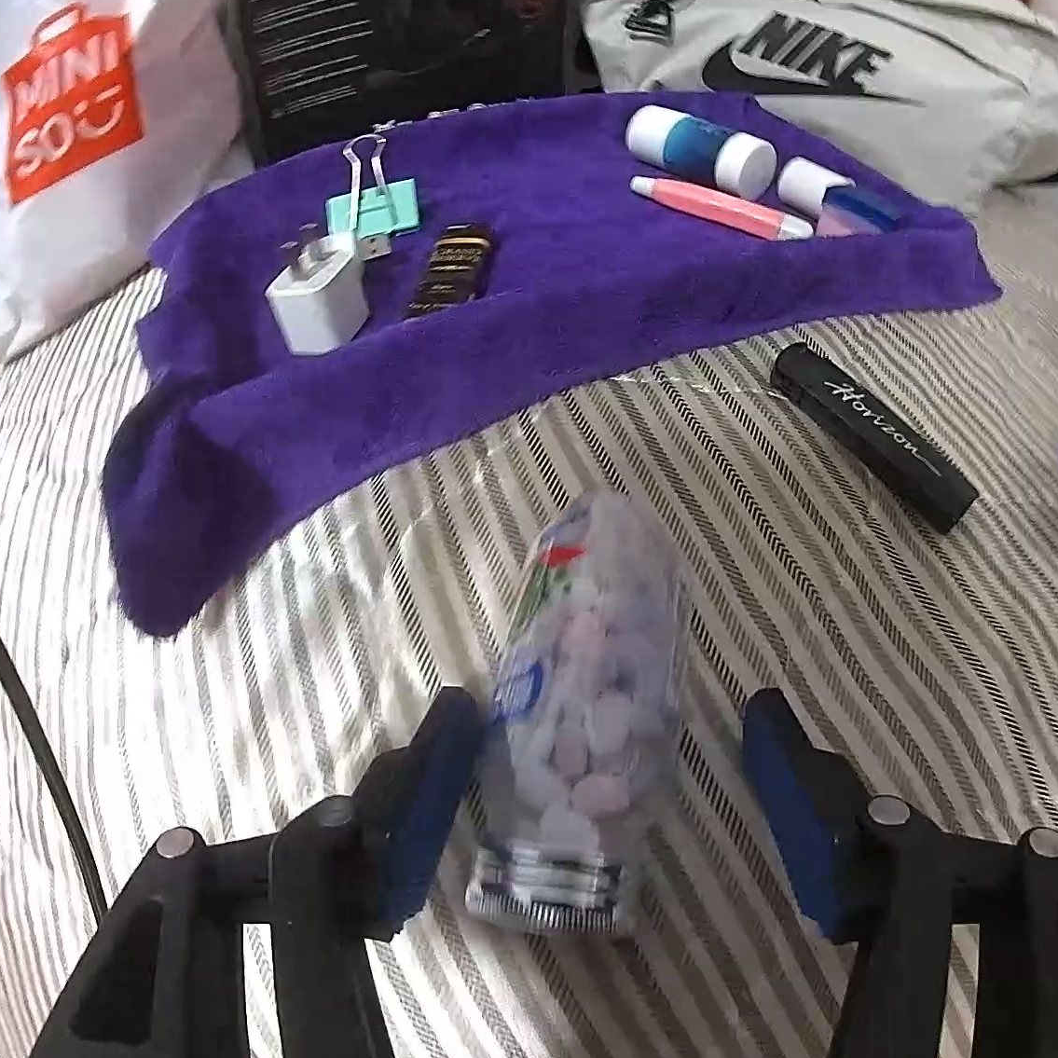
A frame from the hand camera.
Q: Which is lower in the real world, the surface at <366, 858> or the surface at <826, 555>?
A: the surface at <826, 555>
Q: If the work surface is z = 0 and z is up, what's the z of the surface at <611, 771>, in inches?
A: 1.0 inches
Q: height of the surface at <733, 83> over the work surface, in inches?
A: 2.0 inches
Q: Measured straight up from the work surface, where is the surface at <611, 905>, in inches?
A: 0.7 inches
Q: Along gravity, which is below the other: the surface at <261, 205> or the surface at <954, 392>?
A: the surface at <954, 392>
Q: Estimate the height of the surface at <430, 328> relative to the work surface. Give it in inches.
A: 1.5 inches
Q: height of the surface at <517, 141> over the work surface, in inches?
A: 0.8 inches
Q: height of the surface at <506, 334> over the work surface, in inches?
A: 1.2 inches
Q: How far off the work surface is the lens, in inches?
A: 4.9 inches
